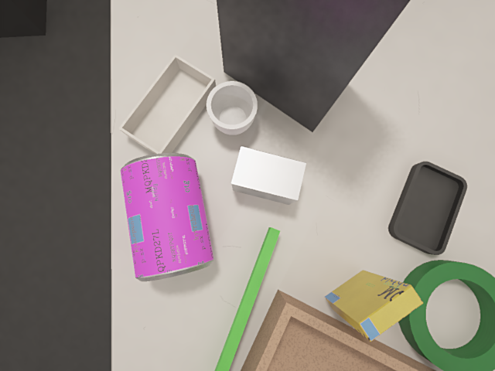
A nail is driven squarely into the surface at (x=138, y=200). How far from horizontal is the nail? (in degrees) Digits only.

65

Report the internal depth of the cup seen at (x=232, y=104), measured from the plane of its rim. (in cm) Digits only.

3.7

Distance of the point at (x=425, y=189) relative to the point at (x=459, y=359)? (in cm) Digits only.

17.4

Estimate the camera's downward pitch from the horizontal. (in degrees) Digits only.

81

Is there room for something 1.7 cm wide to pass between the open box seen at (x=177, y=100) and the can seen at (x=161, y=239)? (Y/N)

N

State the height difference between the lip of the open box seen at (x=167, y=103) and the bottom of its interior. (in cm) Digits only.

2.3

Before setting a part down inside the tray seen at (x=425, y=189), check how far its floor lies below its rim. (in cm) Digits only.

0.8

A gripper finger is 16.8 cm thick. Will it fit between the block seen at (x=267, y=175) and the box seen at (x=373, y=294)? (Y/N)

N

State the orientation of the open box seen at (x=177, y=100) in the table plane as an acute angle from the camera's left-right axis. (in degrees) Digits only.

57

